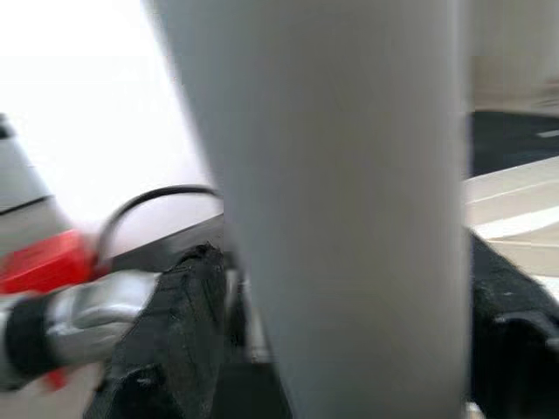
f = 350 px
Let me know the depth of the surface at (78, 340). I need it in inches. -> 9.8 in
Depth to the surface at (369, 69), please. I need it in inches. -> 1.8 in
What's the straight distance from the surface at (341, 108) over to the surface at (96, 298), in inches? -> 10.3 in
